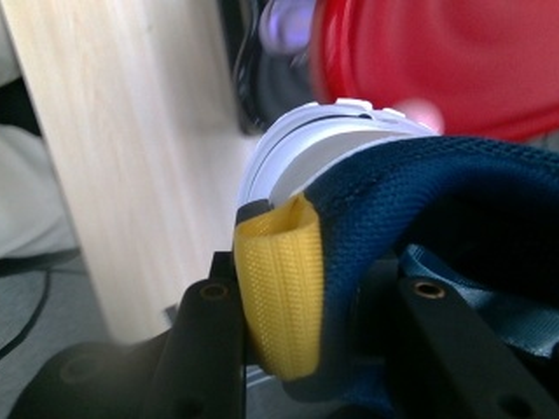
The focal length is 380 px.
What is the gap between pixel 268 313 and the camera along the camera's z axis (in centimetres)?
7.5

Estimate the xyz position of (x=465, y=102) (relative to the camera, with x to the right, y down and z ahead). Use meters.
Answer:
(0.098, -0.057, 0.204)

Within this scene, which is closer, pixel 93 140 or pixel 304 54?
pixel 304 54

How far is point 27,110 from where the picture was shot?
57.7 centimetres

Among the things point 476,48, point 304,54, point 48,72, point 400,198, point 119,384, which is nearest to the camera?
point 119,384

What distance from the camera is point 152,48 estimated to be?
1.484 ft

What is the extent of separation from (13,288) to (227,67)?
38.11 inches

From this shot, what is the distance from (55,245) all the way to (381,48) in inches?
20.70

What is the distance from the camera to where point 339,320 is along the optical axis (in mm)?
80

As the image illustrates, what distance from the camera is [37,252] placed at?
539mm

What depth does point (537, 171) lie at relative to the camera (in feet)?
0.282

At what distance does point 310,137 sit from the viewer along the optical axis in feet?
0.531

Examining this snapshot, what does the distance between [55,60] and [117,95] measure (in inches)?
3.00

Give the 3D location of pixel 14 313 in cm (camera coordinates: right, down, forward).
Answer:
(-75.6, 29.7, 104.6)

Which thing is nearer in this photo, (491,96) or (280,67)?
(491,96)

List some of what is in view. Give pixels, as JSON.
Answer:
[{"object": "navy fabric", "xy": [472, 210]}]

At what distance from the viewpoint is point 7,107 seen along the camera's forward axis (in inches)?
22.48

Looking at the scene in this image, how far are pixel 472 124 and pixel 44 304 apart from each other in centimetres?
120.6
